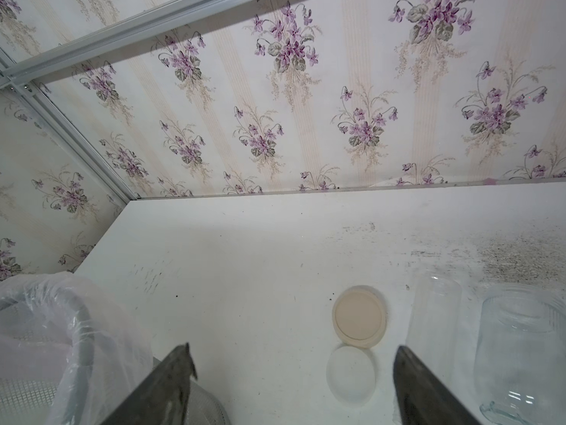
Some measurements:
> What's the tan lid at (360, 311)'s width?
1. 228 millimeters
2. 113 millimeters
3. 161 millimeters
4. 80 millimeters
4
